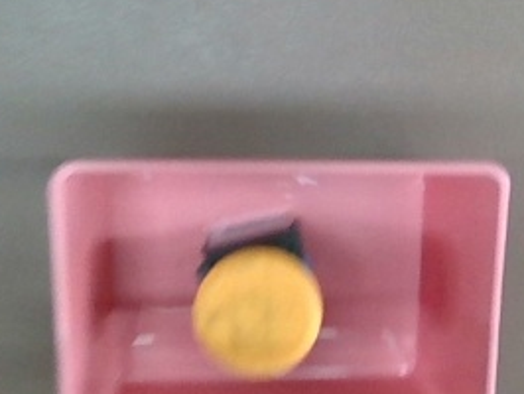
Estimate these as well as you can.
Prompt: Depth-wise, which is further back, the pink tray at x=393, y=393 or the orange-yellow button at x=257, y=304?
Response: The pink tray

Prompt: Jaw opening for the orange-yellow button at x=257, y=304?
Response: 3.9 cm

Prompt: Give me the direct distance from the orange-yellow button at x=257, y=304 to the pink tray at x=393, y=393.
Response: 10.6 cm

